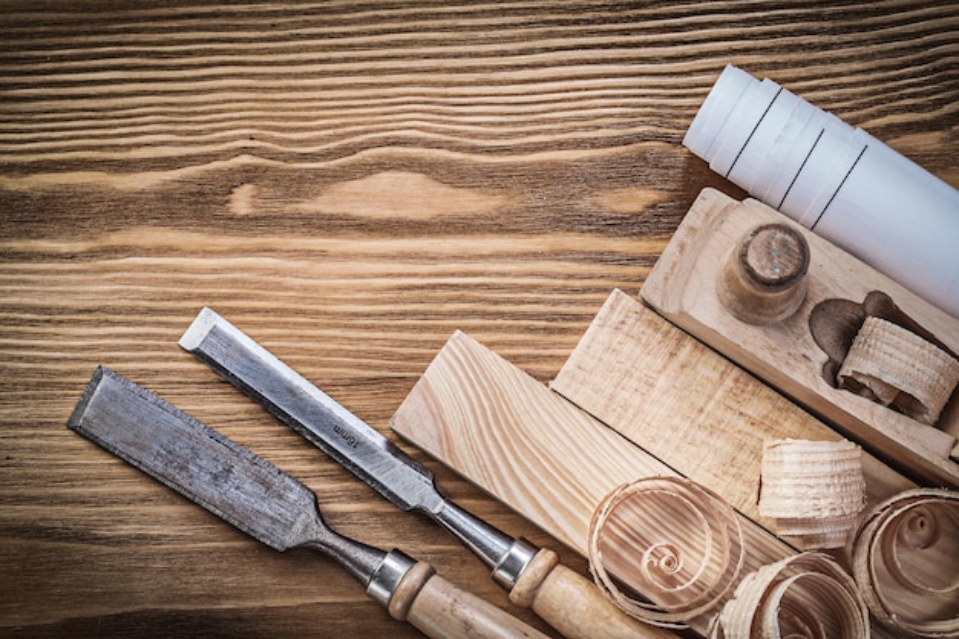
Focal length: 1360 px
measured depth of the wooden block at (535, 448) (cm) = 50.7
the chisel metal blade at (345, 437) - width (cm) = 1.7
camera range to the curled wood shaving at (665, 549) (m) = 0.495
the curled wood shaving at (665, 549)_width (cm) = 5.6
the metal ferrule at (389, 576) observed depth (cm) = 50.3
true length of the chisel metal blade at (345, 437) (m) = 0.157
